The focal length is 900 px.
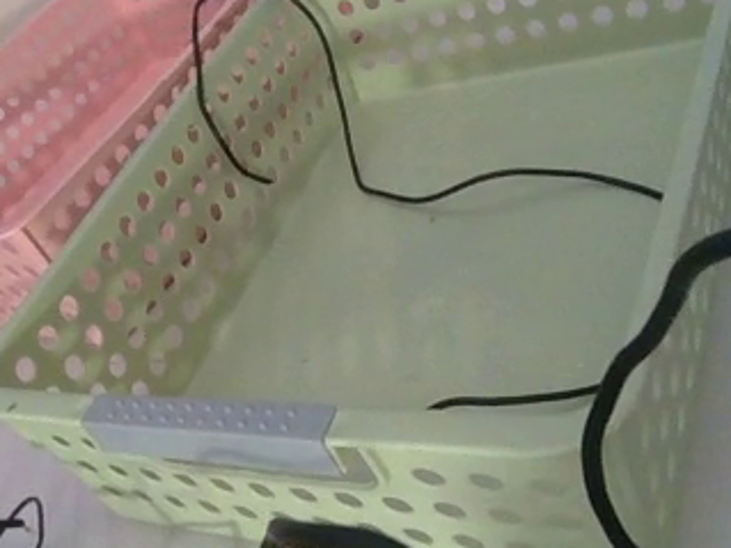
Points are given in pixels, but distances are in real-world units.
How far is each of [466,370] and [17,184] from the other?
377mm

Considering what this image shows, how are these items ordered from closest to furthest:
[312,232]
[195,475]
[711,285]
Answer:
[195,475], [711,285], [312,232]

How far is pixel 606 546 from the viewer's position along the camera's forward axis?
0.214 meters

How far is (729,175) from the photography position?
32.6cm

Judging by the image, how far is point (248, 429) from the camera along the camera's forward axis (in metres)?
0.212

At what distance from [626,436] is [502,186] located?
0.211 m

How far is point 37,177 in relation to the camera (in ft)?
1.908

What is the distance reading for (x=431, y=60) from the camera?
1.511 ft

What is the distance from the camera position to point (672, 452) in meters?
0.237

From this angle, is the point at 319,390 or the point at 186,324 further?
the point at 186,324

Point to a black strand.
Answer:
(615, 393)

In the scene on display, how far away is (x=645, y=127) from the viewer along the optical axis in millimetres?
377

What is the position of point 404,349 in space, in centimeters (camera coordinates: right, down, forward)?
(1.4, 2.8, 33.3)

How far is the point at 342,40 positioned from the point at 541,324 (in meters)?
0.216

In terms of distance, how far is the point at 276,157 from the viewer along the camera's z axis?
0.428 meters

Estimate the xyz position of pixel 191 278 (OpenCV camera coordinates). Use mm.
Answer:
(-72, 2, 370)

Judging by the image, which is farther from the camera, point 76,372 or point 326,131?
point 326,131

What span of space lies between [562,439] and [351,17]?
32.5 centimetres
